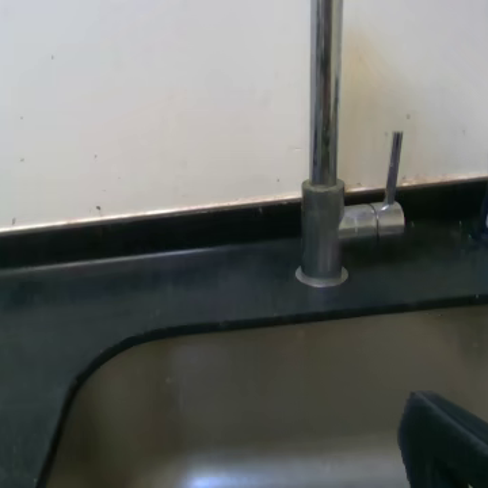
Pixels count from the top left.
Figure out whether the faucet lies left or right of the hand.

right

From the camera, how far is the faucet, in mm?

374

